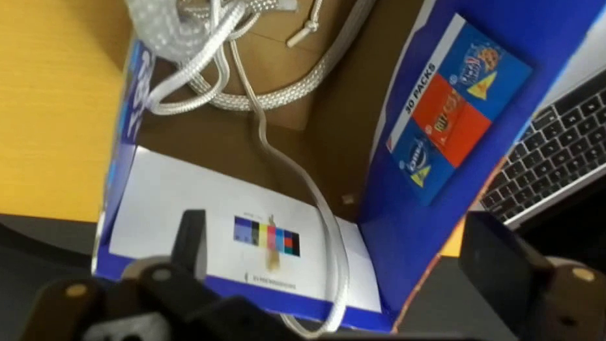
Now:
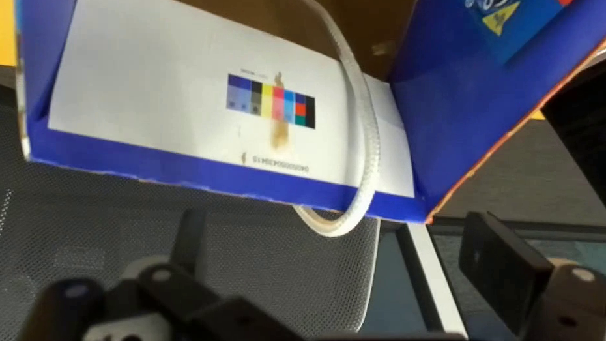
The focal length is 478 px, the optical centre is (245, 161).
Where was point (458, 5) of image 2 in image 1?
[395, 167]
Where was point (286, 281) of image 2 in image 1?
out of view
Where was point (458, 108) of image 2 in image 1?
[403, 239]
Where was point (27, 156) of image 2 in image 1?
[93, 272]
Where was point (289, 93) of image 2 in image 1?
[279, 230]
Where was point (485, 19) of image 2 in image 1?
[412, 177]
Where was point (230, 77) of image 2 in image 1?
[236, 218]
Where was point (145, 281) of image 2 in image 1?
on the gripper
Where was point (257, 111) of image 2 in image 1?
[255, 242]
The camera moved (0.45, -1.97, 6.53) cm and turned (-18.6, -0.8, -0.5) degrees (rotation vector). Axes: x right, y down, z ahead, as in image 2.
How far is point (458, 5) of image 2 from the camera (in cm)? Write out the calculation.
Match in image 1: (395, 167)
Lens distortion: small
Corrected for the turn = (395, 167) rotated by (18.6, 0.8, 0.5) degrees = (411, 8)
Parallax in x = 411 − 458 = -47 px
Pixels from centre = 411 − 245 = 166 px
Depth = (focal length × move right − pixels from centre × move ahead) / parallax = (478 × 0.45 − 166 × 6.53) / (-47) = (215.1 − 1083.98) / (-47) = -868.88 / (-47) = 18.5 cm
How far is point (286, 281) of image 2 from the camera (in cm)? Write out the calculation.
Match in image 1: out of view, so can't triangulate
Estimated depth ≈ 46.1 cm
